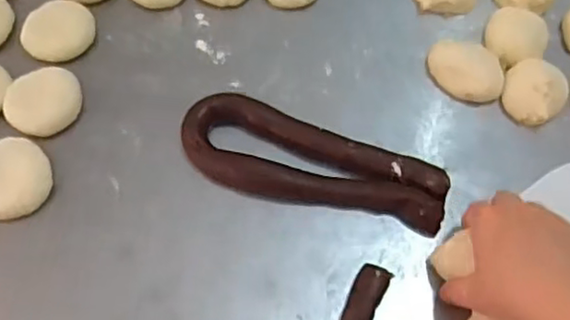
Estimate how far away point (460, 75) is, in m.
0.630
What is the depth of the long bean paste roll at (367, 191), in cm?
58.8
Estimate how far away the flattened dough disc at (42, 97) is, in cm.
60.7
